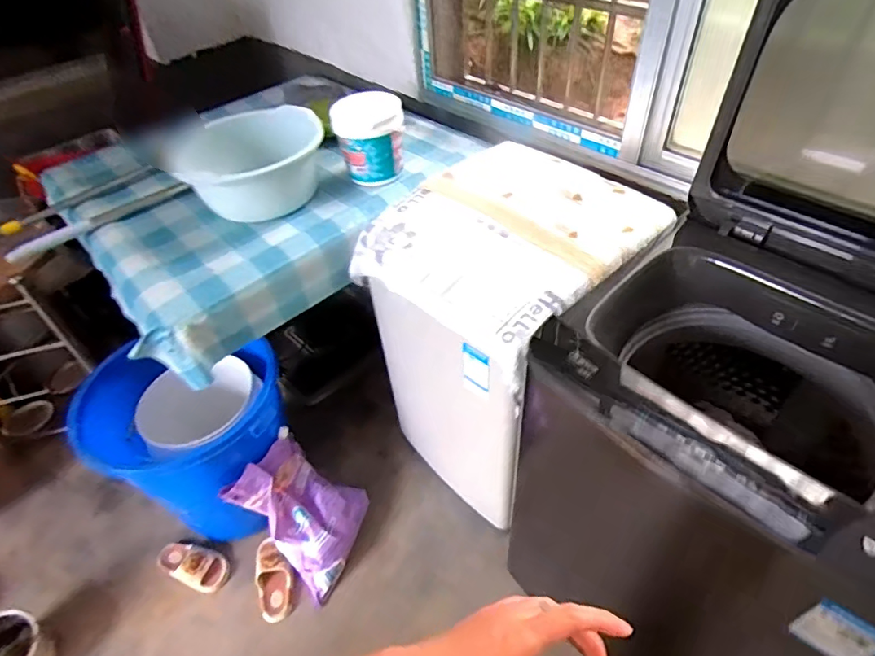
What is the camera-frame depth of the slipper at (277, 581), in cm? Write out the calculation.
Opposite edges: (271, 538), (271, 623)
Actual span across the view: about 23.5 cm
Apparent span = 623 - 538 = 85 px
Focal length: about 510 px
Distance from the camera = focal length * actual span / apparent span = 510 * 23.5 / 85 = 141.0 cm
